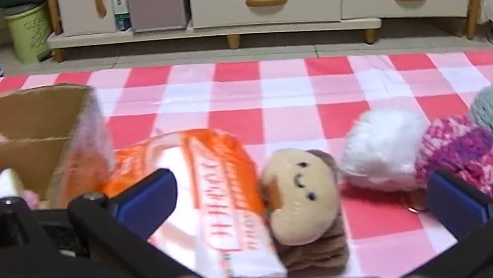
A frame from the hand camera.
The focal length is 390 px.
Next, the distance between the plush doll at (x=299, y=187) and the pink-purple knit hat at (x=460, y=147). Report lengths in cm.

Approximately 11.3 centimeters.

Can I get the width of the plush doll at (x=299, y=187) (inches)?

I'd estimate 1.5 inches.

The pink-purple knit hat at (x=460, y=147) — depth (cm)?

Approximately 23.4 centimeters.

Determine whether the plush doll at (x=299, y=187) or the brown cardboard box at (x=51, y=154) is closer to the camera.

The plush doll is the nearer one.

